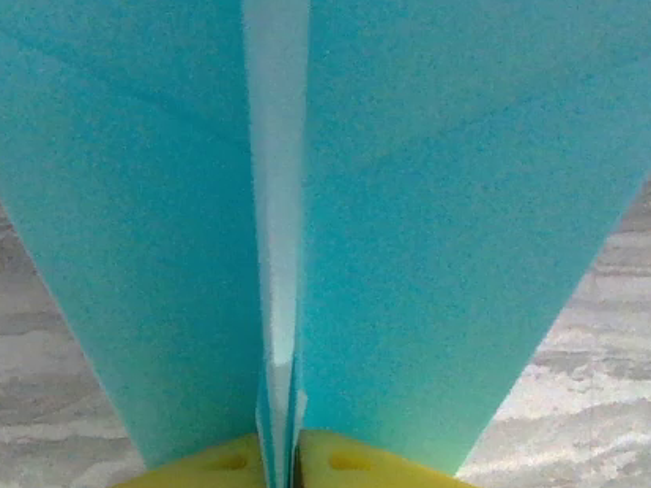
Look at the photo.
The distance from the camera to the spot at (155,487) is 7 centimetres.
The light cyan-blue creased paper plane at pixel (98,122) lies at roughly 7 centimetres from the camera.
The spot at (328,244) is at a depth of 8 centimetres.
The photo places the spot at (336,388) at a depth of 9 centimetres.
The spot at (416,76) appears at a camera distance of 7 centimetres.
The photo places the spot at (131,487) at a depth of 7 centimetres.
